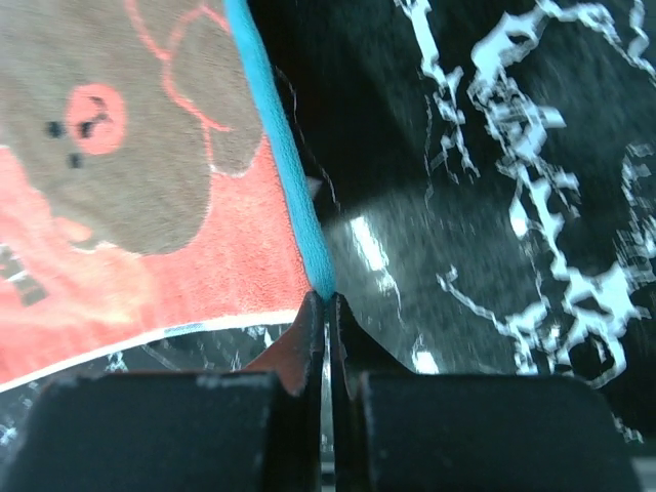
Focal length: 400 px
* **sensor-to-spot at pixel (x=437, y=209) distance (centimeters):** 17.9
* **depth at the spot at pixel (x=140, y=107) (centimeters):** 18.8
* **depth to the spot at pixel (x=240, y=211) (centimeters):** 18.8
* **distance from camera to the spot at pixel (x=116, y=293) (centimeters):** 23.2
* **depth reading for the spot at pixel (x=149, y=119) (centimeters):** 18.9
